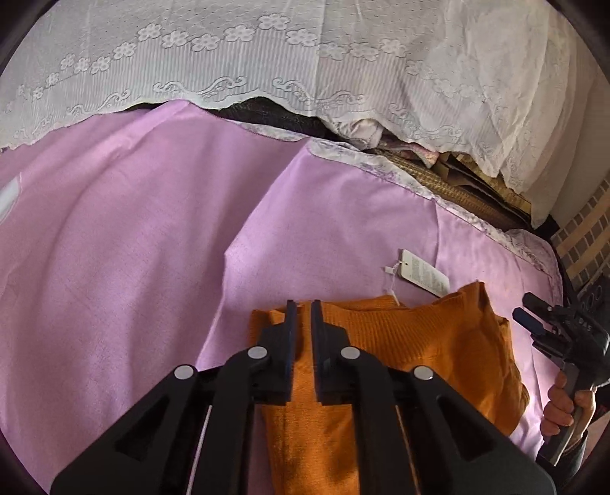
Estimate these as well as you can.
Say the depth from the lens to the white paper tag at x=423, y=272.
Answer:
0.263 m
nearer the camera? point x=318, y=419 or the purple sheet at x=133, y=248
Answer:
point x=318, y=419
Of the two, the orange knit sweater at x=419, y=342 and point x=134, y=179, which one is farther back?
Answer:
point x=134, y=179
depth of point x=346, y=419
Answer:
0.121 m
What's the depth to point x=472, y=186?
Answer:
0.462 m
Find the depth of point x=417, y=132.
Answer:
0.381 m
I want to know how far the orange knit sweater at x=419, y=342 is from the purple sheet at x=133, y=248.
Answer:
0.244 m
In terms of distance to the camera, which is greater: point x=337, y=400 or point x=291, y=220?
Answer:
point x=291, y=220
